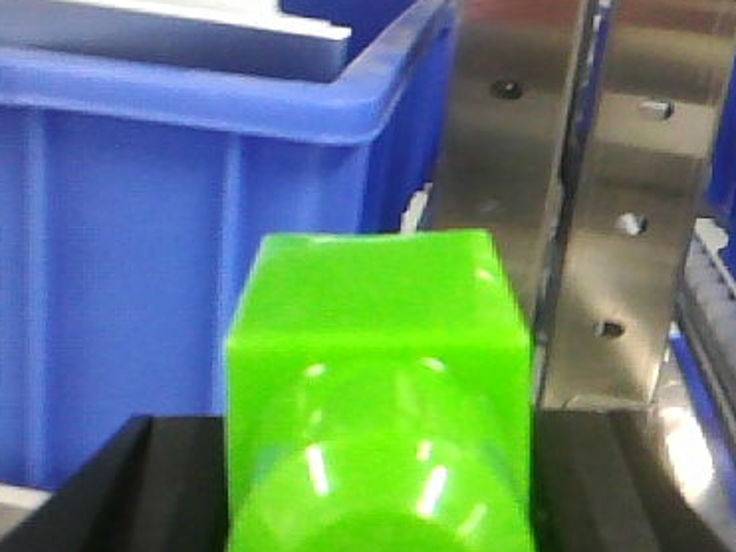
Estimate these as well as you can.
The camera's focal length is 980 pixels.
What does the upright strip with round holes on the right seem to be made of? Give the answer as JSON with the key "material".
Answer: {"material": "metal"}
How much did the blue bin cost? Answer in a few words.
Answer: Can't tell from the photo.
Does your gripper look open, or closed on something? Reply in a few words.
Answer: Closed on a green object.
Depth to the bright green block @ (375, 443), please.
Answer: 87 millimetres
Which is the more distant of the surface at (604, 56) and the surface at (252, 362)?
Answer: the surface at (604, 56)
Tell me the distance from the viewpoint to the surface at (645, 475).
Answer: 103 millimetres
